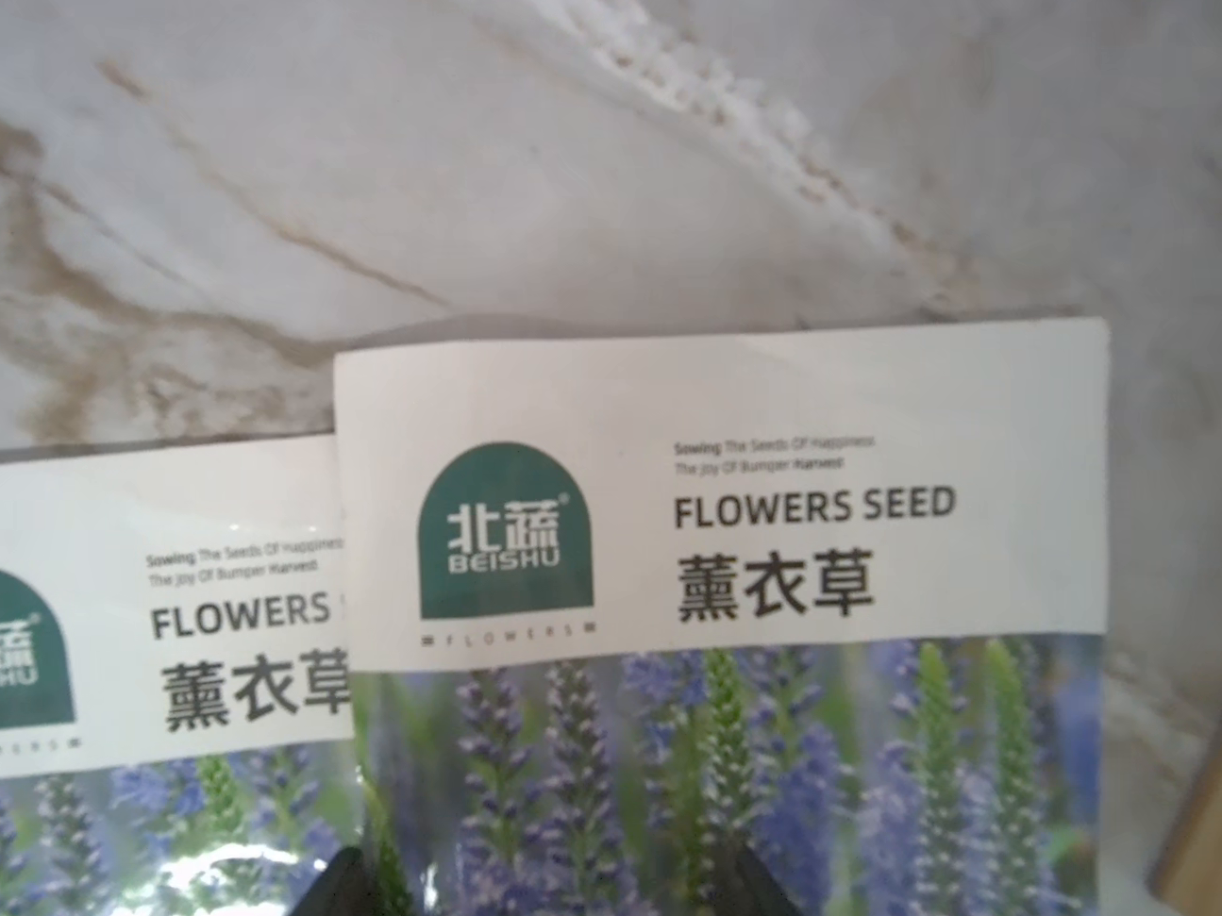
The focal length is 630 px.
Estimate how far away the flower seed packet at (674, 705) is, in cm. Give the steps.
True size ~ 11.1 cm
Opposite edges: (358, 707), (1098, 703)
Apparent size = sqrt((1098 - 358)**2 + (707 - 703)**2) = 740 px
Depth = focal length * true size / apparent size = 630 * 11.1 / 740 = 9.4 cm
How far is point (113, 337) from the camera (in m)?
0.093
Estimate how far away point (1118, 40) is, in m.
0.092
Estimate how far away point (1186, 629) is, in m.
0.095
